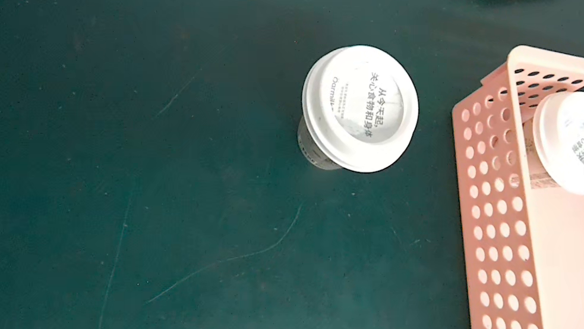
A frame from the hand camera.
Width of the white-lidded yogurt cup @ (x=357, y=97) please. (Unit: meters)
0.070 meters
